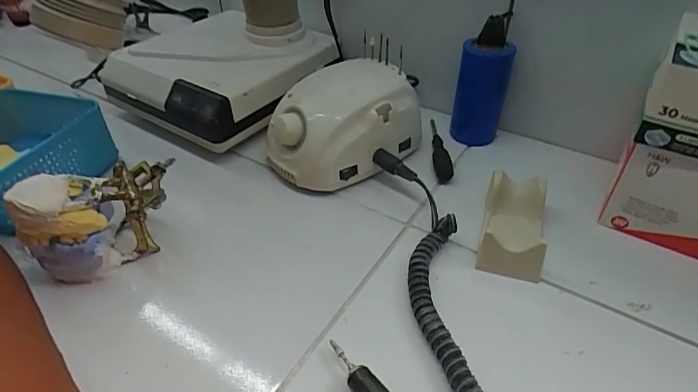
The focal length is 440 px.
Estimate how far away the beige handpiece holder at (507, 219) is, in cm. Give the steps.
Edges: (539, 176), (523, 280)
Physical size ≈ 8.4 cm
Size in pixels = √((539 − 523)² + (280 − 176)²) = 105 px
Depth = focal length × physical size ÷ size in pixels = 440 × 8.4 ÷ 105 = 35.2 cm
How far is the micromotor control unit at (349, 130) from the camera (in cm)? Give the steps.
Edges: (268, 128), (422, 128)
Physical size ≈ 15.1 cm
Size in pixels = 422 − 268 = 154 px
Depth = focal length × physical size ÷ size in pixels = 440 × 15.1 ÷ 154 = 43.1 cm
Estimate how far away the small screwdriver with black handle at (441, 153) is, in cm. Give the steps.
Edges: (430, 119), (447, 182)
Physical size ≈ 6.7 cm
Size in pixels = √((447 − 430)² + (182 − 119)²) = 65 px
Depth = focal length × physical size ÷ size in pixels = 440 × 6.7 ÷ 65 = 45.4 cm
